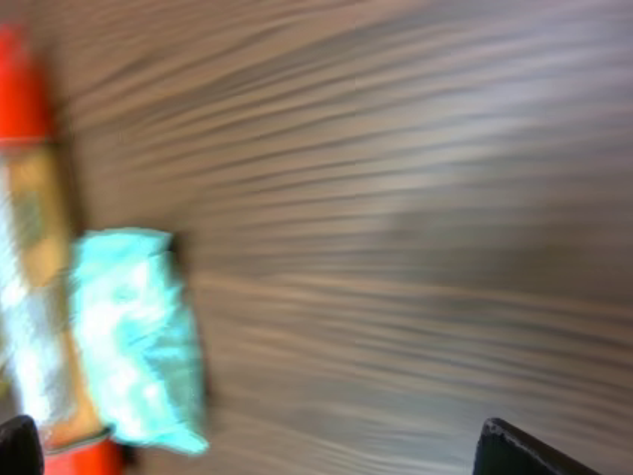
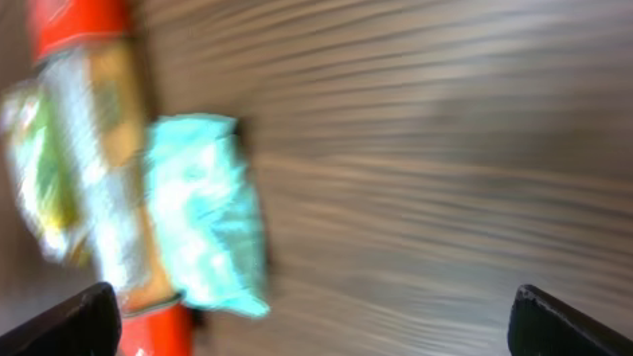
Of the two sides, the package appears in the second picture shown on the left.
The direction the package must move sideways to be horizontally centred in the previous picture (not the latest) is right.
